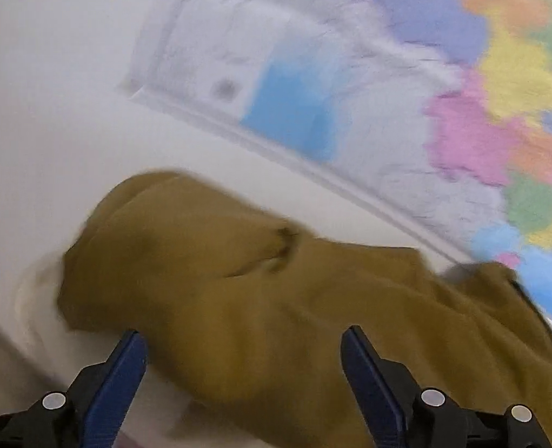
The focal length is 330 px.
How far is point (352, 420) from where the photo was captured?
0.479 feet

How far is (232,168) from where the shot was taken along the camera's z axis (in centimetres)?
38.4

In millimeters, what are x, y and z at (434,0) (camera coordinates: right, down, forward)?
(177, -243, 270)

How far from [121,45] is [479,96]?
1.464 feet

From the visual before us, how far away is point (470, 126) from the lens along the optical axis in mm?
305

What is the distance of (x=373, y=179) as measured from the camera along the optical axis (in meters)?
0.35

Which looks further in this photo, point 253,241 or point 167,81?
point 167,81

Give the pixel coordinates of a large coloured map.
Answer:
(513, 77)

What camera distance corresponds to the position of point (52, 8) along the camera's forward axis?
1.219ft

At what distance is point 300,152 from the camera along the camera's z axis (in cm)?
36.5

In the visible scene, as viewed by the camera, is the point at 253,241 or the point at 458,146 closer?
the point at 253,241

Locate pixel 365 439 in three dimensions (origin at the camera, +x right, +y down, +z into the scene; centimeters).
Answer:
(4.9, 10.9, 14.1)

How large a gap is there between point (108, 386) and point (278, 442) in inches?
4.14

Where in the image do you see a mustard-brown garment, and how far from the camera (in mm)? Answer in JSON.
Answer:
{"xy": [287, 308], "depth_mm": 188}

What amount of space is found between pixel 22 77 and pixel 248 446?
0.65 meters

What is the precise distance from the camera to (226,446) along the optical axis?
144 millimetres

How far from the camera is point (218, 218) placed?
8.03 inches

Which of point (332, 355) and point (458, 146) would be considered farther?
point (458, 146)

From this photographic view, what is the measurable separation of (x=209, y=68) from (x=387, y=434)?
390mm
